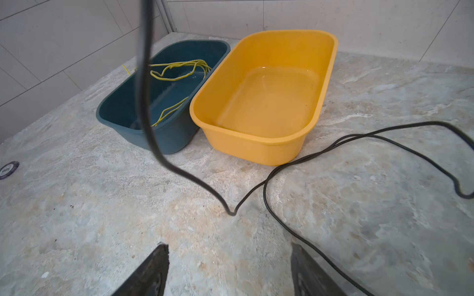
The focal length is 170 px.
> Would moving right or moving left take the gripper away from the teal bin at [169, 140]?
right
> Is the yellow bin at [256, 148] to the left or right of the gripper in the image?
right
> In the photo, which way is away from the yellow bin at [256, 148] for the gripper, vertically speaking?
down
